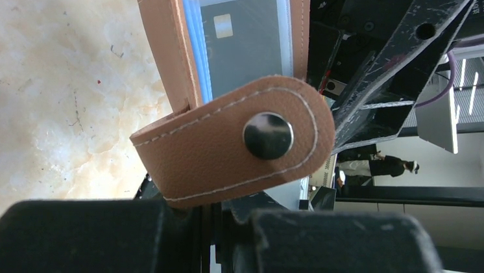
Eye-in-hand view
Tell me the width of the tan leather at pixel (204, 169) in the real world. Probably around 23 mm.
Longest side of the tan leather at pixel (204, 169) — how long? About 44 mm.
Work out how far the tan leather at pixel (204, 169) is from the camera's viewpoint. It's roughly 66 mm from the lens.
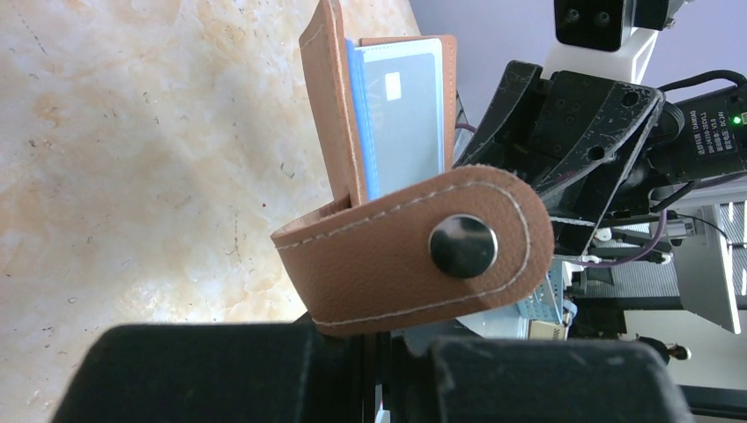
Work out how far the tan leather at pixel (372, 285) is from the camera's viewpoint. It's roughly 68 mm from the lens.
